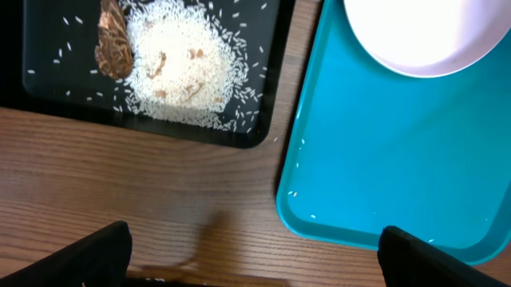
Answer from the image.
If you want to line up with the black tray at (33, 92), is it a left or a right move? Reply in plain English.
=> It's left for the black tray at (33, 92).
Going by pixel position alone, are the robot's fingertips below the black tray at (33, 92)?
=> Yes.
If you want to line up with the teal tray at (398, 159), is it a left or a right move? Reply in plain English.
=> It's right for the teal tray at (398, 159).
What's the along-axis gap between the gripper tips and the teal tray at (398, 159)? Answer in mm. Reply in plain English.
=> 198 mm more.
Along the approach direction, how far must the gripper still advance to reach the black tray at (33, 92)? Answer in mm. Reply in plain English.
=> About 195 mm along the axis.
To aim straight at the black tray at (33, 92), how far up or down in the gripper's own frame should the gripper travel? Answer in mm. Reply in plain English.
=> About 3 mm up.
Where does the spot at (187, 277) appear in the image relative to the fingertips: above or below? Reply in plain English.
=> In the image, the spot at (187, 277) is below the fingertips.
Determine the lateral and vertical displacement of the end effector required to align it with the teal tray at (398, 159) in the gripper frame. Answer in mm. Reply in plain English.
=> It's 169 mm right and 80 mm down in the gripper's frame.
